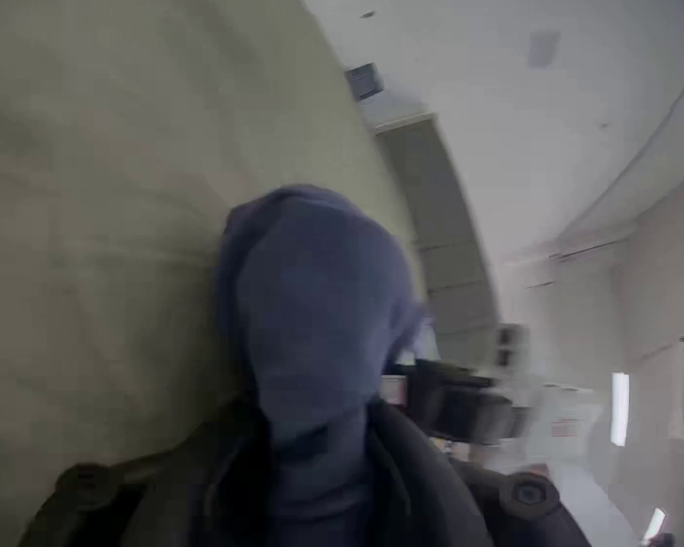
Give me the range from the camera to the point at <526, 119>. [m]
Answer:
1.26 m.
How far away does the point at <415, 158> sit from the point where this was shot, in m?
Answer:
1.13 m.
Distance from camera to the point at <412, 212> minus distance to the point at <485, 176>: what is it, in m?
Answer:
-0.79 m.
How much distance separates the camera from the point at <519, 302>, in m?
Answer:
4.78 m.
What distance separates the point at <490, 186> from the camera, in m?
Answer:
2.02 m.
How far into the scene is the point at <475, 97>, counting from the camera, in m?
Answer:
1.11 m.
